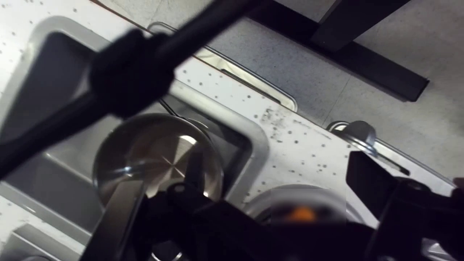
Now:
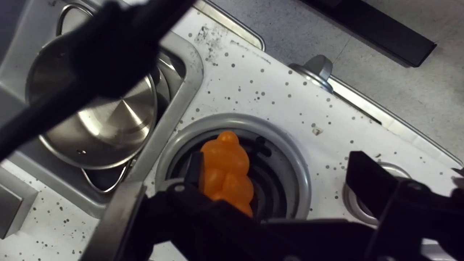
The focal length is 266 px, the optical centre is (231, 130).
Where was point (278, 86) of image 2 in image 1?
[338, 159]
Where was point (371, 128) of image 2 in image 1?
hidden
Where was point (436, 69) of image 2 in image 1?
[431, 102]
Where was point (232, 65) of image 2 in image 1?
[296, 142]
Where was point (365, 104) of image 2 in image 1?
[395, 157]
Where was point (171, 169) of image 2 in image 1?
hidden
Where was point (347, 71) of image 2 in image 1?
[349, 108]
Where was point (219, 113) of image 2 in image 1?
[284, 185]
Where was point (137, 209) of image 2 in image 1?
on the gripper
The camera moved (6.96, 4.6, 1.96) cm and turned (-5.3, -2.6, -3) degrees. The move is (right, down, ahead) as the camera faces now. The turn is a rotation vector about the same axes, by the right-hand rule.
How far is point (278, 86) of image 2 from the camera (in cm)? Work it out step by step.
In image 1: (338, 159)
Lens distortion: small
Without the rotation = (338, 159) rotated by (5.3, 2.6, 3) degrees = (350, 141)
Disparity in x = 350 − 278 = 72 px
Pixels from centre = 350 − 231 = 119 px
Depth = (focal length × move right − pixels from centre × move ahead) ÷ disparity = (266 × 6.96 − 119 × 1.96) ÷ 72 = (1851.36 − 233.24) ÷ 72 = 1618.12 ÷ 72 = 22.5 cm
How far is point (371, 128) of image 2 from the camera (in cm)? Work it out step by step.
In image 1: hidden, so can't triangulate
Depth by eye ≈ 21.9 cm
